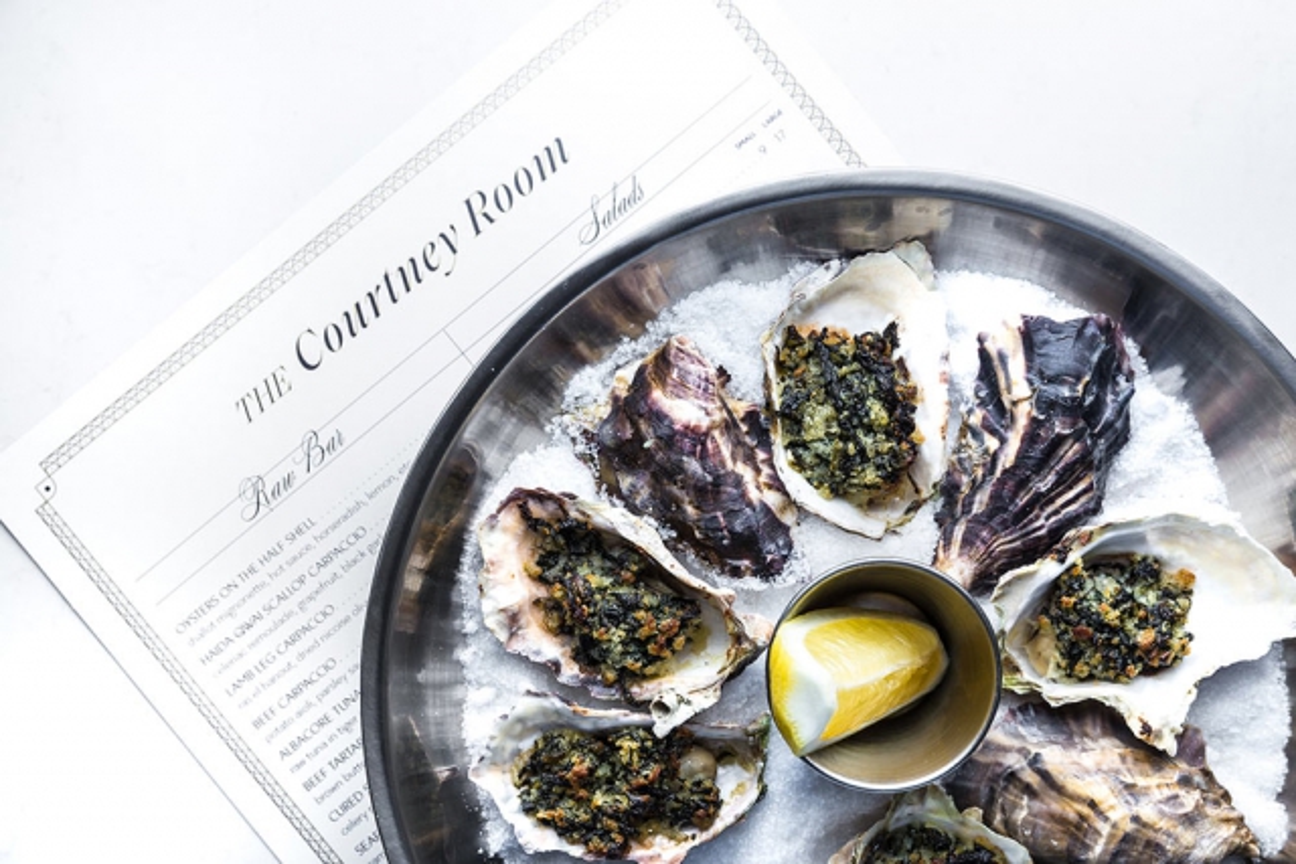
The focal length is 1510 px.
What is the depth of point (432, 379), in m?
0.495
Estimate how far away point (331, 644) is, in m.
0.497
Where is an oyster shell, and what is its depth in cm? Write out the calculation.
Location: (912, 355)
Opposite edges: (863, 533), (875, 253)
Apparent size = √((875 - 863)² + (533 - 253)²) = 280 px
True size ≈ 8.4 cm
Depth = focal length × true size / apparent size = 1510 × 8.4 / 280 = 45.3 cm
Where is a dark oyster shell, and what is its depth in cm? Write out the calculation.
Location: (1033, 444)
Opposite edges: (966, 585), (1096, 316)
Apparent size = √((1096 - 966)² + (585 - 316)²) = 299 px
True size ≈ 8.8 cm
Depth = focal length × true size / apparent size = 1510 × 8.8 / 299 = 44.4 cm
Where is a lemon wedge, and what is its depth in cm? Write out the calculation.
Location: (847, 672)
Opposite edges: (770, 701), (938, 638)
Apparent size = √((938 - 770)² + (701 - 638)²) = 179 px
True size ≈ 4.7 cm
Depth = focal length × true size / apparent size = 1510 × 4.7 / 179 = 39.6 cm
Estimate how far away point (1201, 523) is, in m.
0.440
